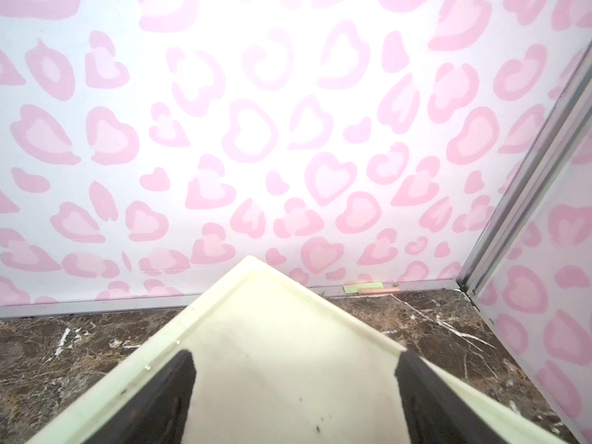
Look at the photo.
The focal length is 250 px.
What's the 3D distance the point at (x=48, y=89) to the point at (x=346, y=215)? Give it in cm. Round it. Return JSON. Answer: {"answer_cm": 38}
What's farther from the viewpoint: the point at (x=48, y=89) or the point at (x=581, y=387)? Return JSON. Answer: {"answer": "point at (x=581, y=387)"}
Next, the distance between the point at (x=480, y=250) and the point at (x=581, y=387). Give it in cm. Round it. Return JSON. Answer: {"answer_cm": 20}
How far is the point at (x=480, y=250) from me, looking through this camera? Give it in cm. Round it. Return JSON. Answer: {"answer_cm": 44}
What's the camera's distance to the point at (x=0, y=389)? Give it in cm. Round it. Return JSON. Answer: {"answer_cm": 29}
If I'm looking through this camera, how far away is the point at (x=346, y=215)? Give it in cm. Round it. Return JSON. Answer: {"answer_cm": 38}
